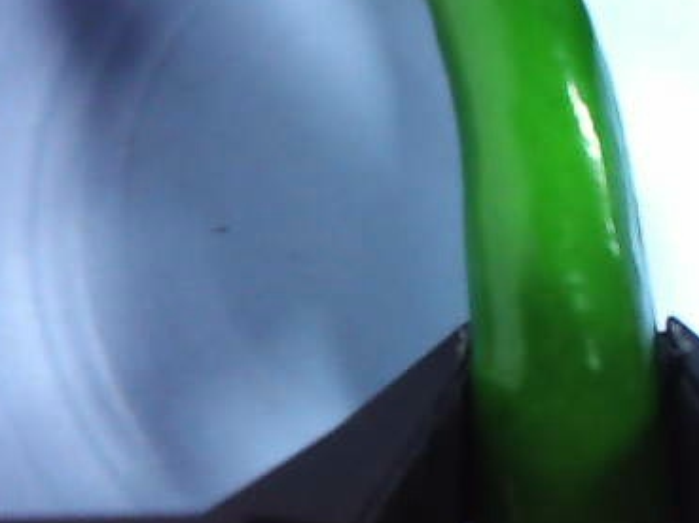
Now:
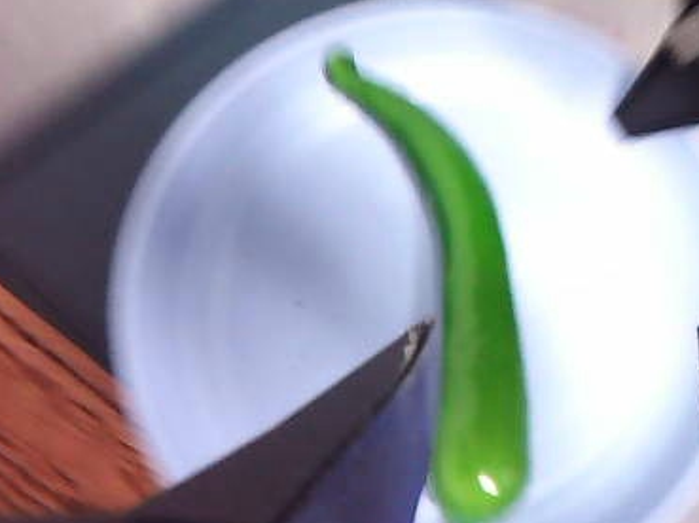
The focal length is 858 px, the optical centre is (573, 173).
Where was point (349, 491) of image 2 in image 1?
on the gripper
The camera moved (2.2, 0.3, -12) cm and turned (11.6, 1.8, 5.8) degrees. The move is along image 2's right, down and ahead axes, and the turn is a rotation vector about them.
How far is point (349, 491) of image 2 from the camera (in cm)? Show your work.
In image 1: it moves with the camera, so can't triangulate
Depth ≈ 9.2 cm
